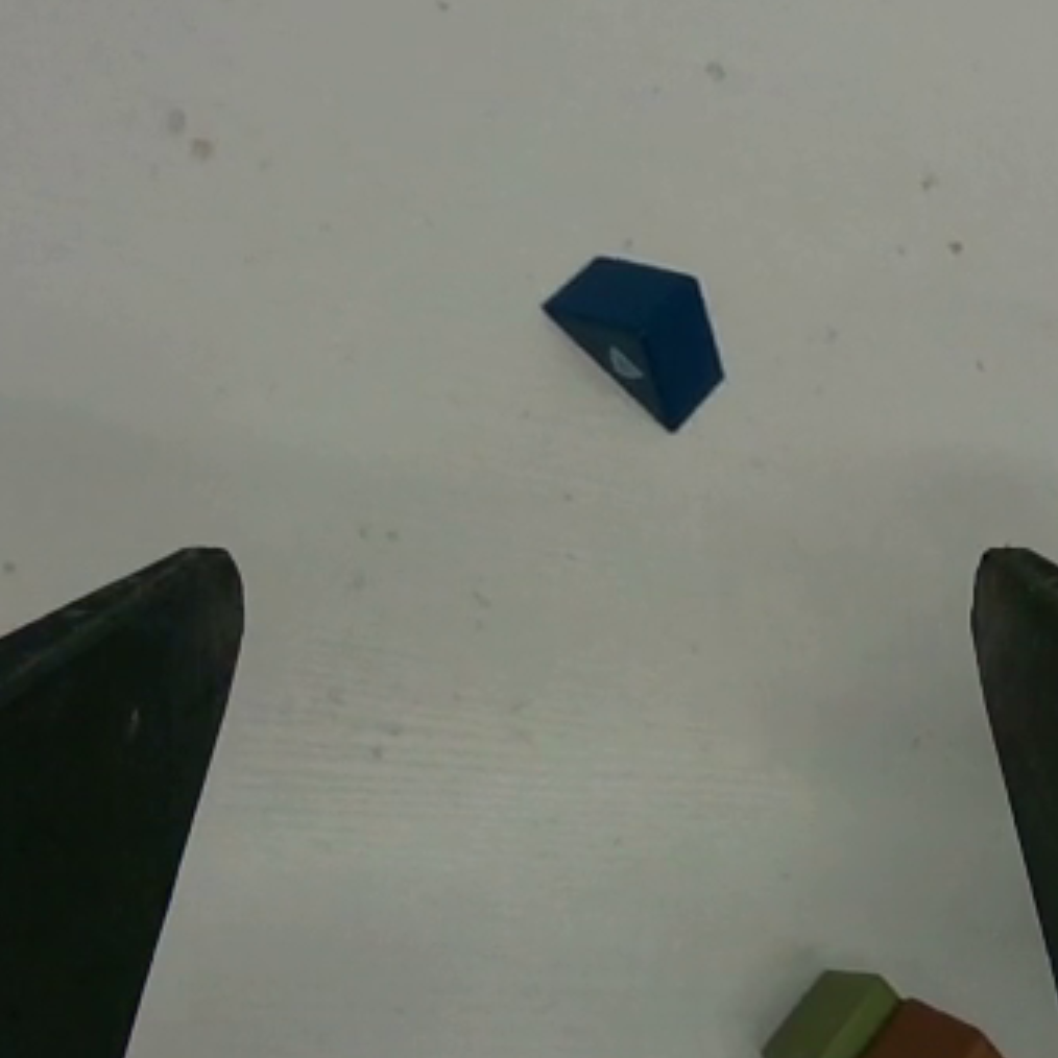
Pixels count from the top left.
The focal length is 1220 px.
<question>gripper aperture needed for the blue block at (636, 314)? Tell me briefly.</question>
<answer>In reality, the blue block at (636, 314) is 38 mm wide.</answer>
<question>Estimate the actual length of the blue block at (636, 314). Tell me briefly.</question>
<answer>The true length of the blue block at (636, 314), not its pixel size, is 55 mm.</answer>
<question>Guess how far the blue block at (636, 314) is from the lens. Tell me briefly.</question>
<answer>Seen from the camera, the blue block at (636, 314) lies at a depth of 362 mm.</answer>
